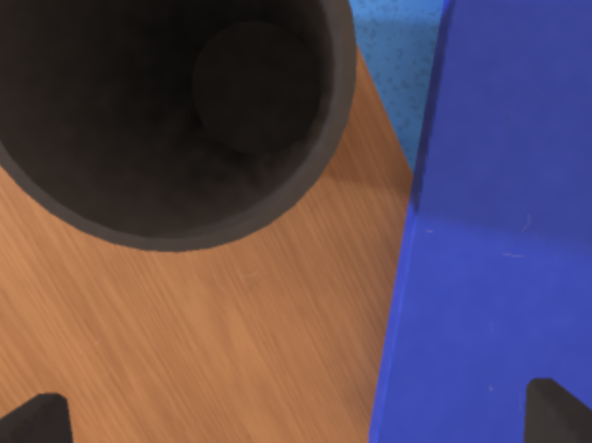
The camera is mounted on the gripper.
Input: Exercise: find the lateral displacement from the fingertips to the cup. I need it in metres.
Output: Left 0.055m.
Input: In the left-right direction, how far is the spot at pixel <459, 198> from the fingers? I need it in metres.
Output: Right 0.050m.
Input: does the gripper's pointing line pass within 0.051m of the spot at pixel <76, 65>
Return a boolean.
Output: False
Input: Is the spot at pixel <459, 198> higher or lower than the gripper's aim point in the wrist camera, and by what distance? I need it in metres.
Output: Up 0.032m.
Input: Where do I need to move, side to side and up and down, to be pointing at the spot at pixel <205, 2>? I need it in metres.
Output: Left 0.037m / up 0.098m.
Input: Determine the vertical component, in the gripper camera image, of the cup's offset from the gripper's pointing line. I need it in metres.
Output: Up 0.073m.
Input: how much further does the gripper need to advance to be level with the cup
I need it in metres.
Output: Approx. 0.092m.
